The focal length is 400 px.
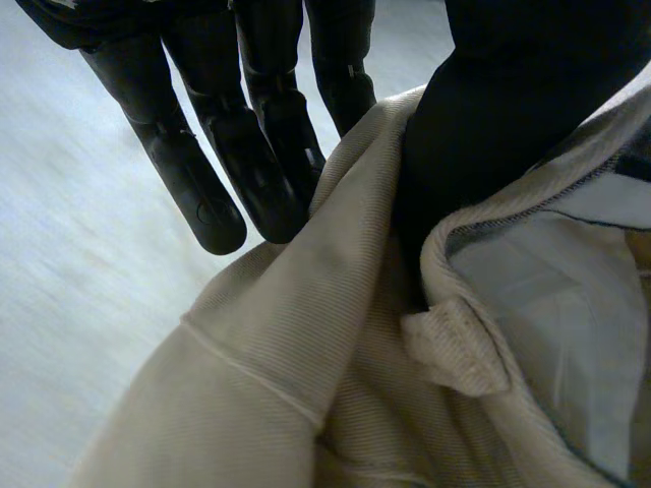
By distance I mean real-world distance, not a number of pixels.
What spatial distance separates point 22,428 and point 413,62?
1.04 meters

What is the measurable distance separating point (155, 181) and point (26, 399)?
0.39 m

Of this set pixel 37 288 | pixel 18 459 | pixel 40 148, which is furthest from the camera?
pixel 40 148

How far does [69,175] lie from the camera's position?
67.5cm

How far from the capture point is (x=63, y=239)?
23.79 inches

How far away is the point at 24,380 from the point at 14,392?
0.051 feet

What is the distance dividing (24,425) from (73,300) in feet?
0.54

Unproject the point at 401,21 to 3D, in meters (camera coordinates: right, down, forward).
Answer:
(0.191, -0.576, 1.011)

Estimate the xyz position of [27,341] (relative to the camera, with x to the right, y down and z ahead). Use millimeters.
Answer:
(-385, 121, 510)

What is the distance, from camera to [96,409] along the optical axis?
1.593 feet

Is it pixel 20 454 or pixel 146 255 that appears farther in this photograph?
pixel 146 255

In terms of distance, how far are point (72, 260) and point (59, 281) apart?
3.7 cm

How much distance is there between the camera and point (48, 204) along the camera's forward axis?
632mm

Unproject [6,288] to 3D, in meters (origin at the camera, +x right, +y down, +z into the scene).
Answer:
(-0.437, 0.056, 0.541)

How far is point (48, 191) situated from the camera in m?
0.65

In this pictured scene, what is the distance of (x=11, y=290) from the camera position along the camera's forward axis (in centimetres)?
54.2

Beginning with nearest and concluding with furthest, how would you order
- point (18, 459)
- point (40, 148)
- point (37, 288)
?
point (18, 459)
point (37, 288)
point (40, 148)

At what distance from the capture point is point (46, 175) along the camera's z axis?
26.08 inches

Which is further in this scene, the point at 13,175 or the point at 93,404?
the point at 13,175

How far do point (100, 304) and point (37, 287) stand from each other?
0.287 ft

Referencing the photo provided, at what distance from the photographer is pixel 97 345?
1.739ft

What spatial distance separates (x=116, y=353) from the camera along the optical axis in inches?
20.88

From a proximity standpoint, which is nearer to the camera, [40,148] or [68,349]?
[68,349]
